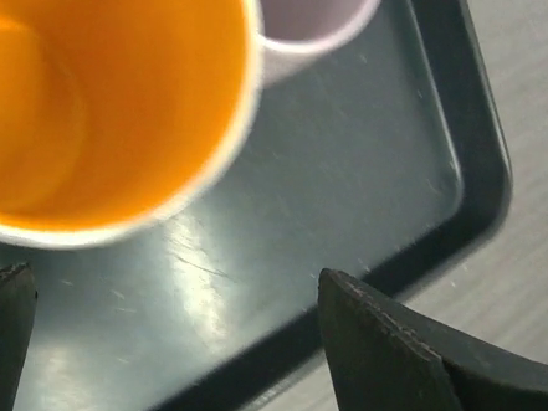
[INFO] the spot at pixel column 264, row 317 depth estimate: 0.26 meters
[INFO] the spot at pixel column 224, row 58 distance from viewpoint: 0.12 meters
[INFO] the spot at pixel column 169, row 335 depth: 0.23 meters
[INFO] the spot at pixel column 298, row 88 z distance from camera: 0.28 meters
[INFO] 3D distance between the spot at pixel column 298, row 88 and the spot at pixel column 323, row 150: 0.03 meters
